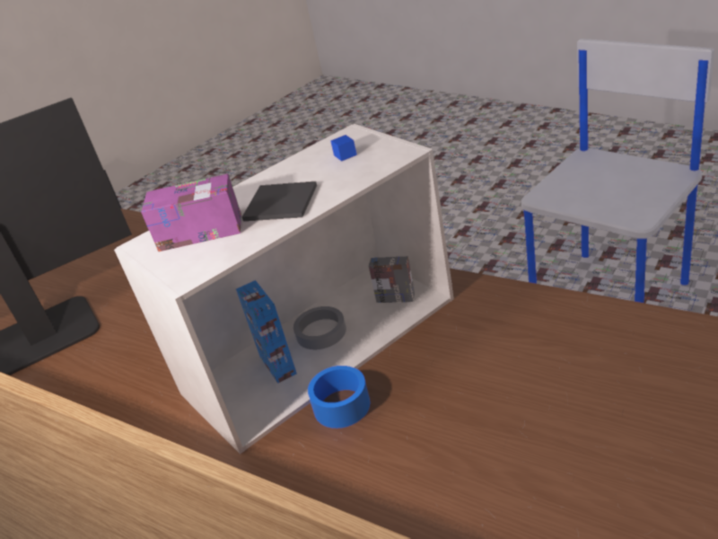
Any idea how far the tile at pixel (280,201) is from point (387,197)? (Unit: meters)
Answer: 0.29
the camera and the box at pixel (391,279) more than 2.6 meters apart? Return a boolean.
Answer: False
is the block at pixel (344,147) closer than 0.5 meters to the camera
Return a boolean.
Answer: False
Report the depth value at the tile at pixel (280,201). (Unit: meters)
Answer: 1.13
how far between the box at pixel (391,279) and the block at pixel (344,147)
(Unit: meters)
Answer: 0.28
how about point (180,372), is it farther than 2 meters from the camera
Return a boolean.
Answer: False
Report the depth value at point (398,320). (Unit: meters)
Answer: 1.34
